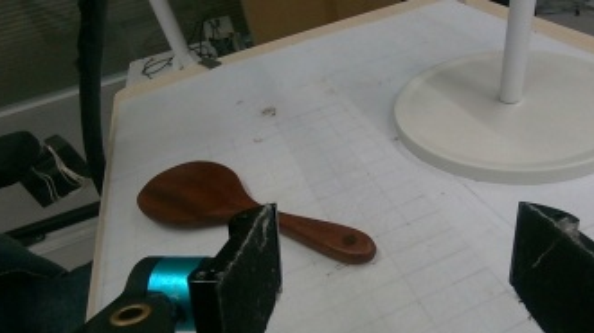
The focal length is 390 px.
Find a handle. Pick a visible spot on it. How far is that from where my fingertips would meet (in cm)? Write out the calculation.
Where the fingertips would meet: pixel (387, 238), depth ≈ 11.2 cm
Handle: pixel (335, 240), depth ≈ 25.6 cm
Ahead = object depth - fingertip depth = 25.6 - 11.2 = 14.4 cm
Right of the fingertips ≈ -2.2 cm
Down from the fingertips ≈ 1.0 cm
Total distance = √(ahead² + right² + down²) = √(14.4² + (-2.2)² + 1.0²) = 14.6 cm
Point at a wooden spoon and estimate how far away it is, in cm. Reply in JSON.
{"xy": [193, 195], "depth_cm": 32.5}
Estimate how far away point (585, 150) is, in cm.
28.7
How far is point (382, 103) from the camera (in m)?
0.404
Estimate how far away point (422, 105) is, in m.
0.368
